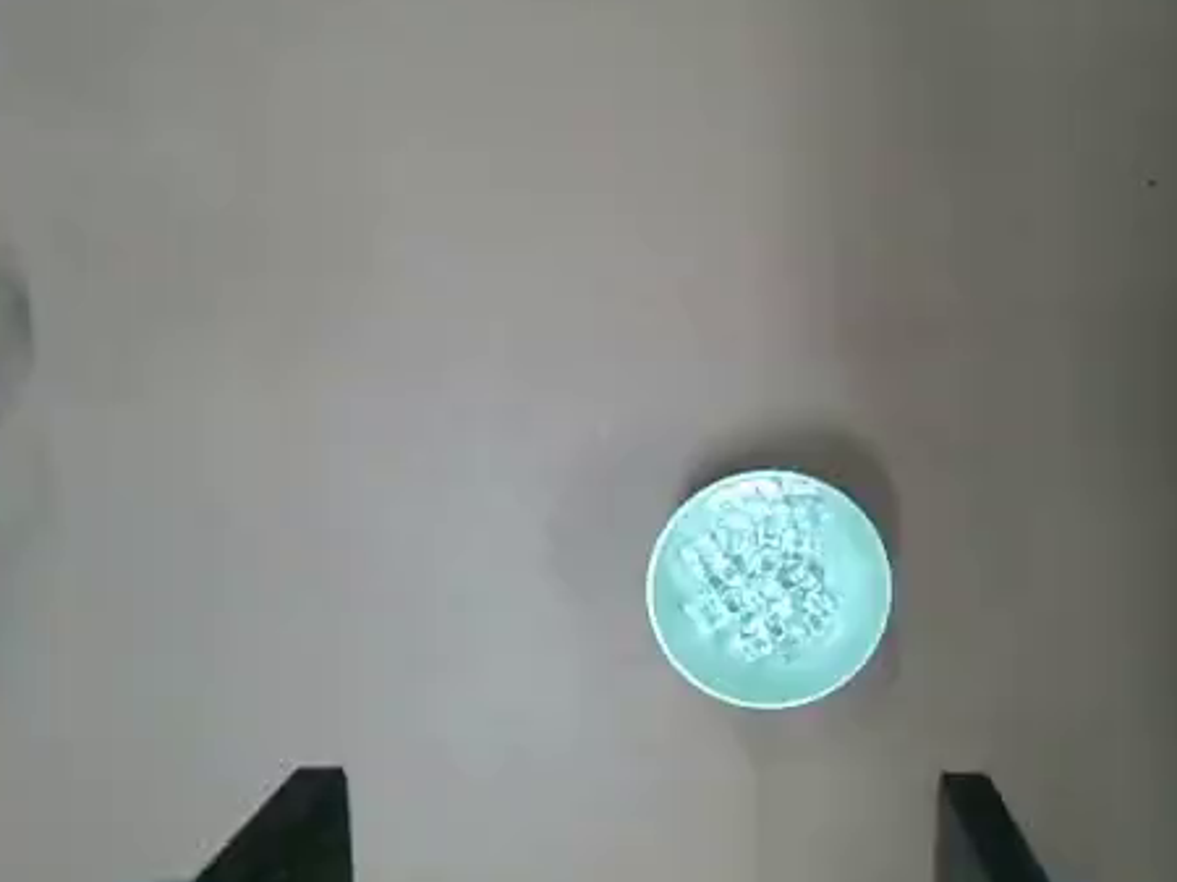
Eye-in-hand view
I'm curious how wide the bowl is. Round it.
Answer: Approx. 0.14 m
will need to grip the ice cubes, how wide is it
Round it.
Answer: Approx. 0.08 m
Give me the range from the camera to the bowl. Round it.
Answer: Approx. 0.60 m
